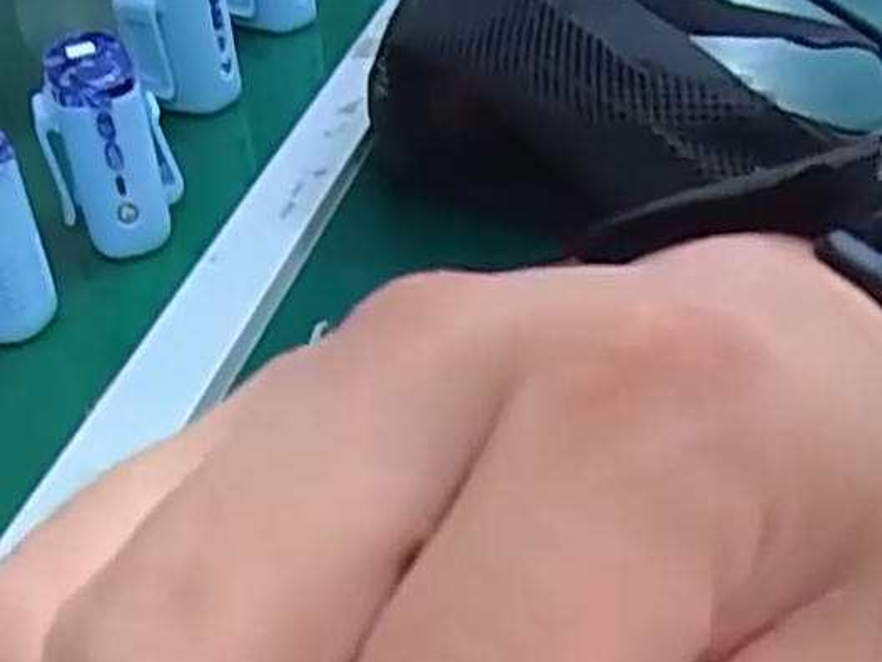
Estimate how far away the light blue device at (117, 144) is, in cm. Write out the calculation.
Edges: (68, 35), (140, 256)
Physical span ≈ 10.7 cm
Span in the image = √((140 − 68)² + (256 − 35)²) = 232 px
Focal length ≈ 1150 px
Distance from the camera = focal length × physical span ÷ span in the image = 1150 × 10.7 ÷ 232 = 53.0 cm
